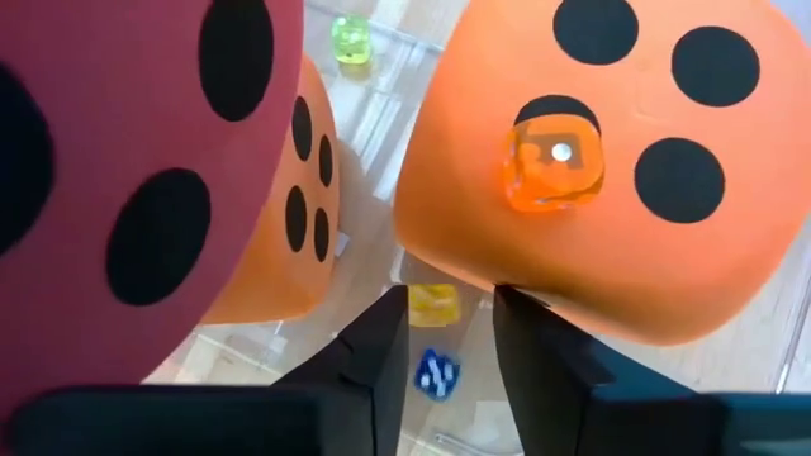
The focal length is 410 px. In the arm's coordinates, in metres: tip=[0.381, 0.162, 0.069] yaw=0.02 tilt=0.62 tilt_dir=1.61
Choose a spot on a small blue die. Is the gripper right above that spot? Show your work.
Small blue die: at (437, 369)
Spot straight below the gripper: (436, 320)
Gap right in the image ≈ 0.000 m
Gap up in the image ≈ -0.021 m
Image right, in the arm's axes = (cos(yaw), sin(yaw)) = (cos(0.02), sin(0.02)) = (1.000, 0.020)
Image up, in the arm's axes = (-sin(yaw), cos(yaw)) = (-0.020, 1.000)
Move = gap right × image right + gap up × image up = 0.000 × (1.000, 0.020) + (-0.021) × (-0.020, 1.000) = (0.000, -0.021) m
New position = tip + move = (0.381, 0.162) + (0.000, -0.021) = (0.381, 0.141) m
Length of the move = √(0.000² + (-0.021)²) = 0.021 m
Lined up (within 0.02 m)? 0.021 ≥ 0.02, so no
